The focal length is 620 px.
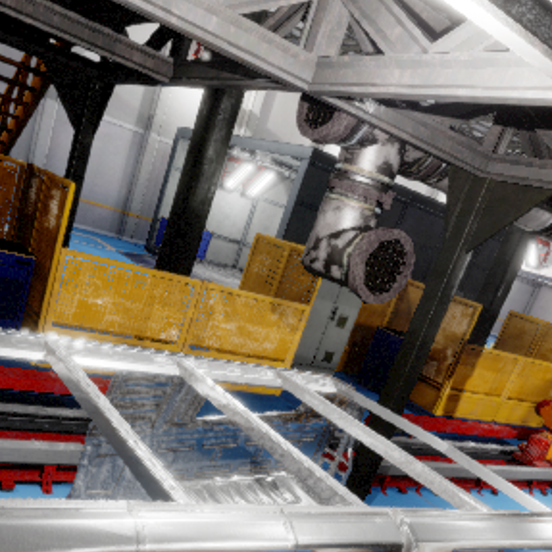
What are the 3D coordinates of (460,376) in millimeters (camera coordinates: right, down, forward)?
(3575, 2069, 12392)

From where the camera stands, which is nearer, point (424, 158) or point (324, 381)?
point (324, 381)

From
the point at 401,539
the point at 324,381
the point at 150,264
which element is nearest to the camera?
the point at 401,539

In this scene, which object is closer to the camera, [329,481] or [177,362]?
[329,481]

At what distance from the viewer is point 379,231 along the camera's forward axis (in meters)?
4.90

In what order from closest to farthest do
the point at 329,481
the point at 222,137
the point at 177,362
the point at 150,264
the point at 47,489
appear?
the point at 329,481 < the point at 177,362 < the point at 47,489 < the point at 222,137 < the point at 150,264

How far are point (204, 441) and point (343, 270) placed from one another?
218 centimetres

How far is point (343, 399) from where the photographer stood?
3716 mm

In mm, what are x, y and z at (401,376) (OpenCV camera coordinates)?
(1123, 957, 5712)

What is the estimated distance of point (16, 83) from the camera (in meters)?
8.53

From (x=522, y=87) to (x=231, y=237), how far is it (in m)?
22.5

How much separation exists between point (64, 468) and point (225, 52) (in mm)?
3292

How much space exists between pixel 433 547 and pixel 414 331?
13.0ft

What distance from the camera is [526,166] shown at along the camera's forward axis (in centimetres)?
543

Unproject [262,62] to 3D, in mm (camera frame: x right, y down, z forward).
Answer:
(-115, -1266, 4196)

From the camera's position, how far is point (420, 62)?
372 cm

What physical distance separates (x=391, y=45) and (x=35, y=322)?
539cm

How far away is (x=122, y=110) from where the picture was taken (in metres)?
23.9

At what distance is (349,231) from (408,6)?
1.53 meters

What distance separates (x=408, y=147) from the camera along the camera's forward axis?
5300 millimetres

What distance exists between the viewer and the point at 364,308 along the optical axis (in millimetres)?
13258

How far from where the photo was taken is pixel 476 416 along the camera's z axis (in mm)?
13100

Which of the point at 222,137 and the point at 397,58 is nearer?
the point at 397,58
